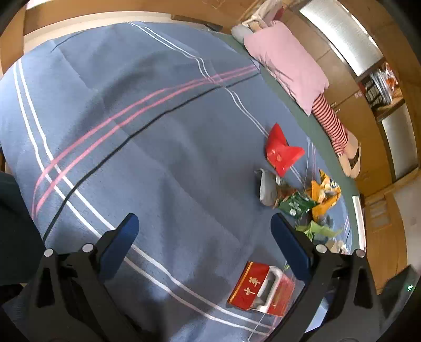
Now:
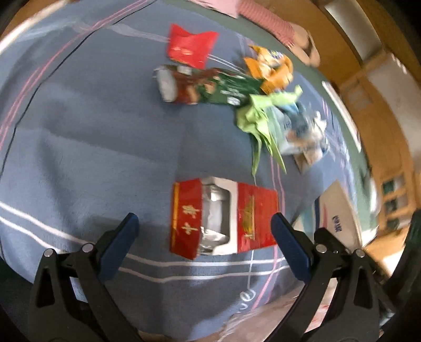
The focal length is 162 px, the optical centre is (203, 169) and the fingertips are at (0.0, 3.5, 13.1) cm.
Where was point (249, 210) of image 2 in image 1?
[279, 290]
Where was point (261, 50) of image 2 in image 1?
[325, 178]
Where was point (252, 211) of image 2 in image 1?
[279, 291]
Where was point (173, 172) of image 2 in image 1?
[249, 254]
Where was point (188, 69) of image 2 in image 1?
[279, 180]
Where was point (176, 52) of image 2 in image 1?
[272, 154]
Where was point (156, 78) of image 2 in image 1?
[257, 176]
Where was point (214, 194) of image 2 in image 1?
[269, 276]
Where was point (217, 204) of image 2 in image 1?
[266, 282]
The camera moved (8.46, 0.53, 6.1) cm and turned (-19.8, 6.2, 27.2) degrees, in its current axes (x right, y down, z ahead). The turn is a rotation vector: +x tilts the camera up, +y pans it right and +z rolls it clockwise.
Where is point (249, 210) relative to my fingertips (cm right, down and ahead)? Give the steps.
Same point in image 1: (279, 290)
Lens distortion: too large to triangulate
Depth by eye ≈ 12.2 cm
Right of the camera ≈ 3.6 cm
Down from the camera ≈ 3.3 cm
From the fingertips = (right, down, depth) − fingertips = (3.6, 3.3, 12.2) − (0.0, 3.5, 13.1) = (3.6, -0.2, -0.9) cm
If I closed now, would that point be between the fingertips? maybe
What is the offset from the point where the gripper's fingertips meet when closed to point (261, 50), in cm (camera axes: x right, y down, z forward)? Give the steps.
Same point in image 1: (325, 178)
Lens distortion: too large to triangulate
Depth by eye ≈ 20.9 cm
Right of the camera ≈ 10.0 cm
Down from the camera ≈ -20.3 cm
From the fingertips = (right, down, depth) − fingertips = (10.0, -20.3, 20.9) − (0.0, 3.5, 13.1) = (10.0, -23.8, 7.8) cm
If I closed now, would that point be between the fingertips? no
